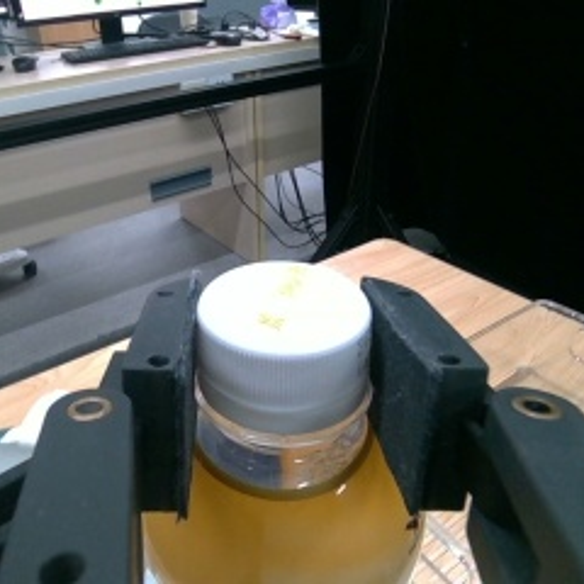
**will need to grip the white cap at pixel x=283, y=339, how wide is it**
approx. 2.7 cm

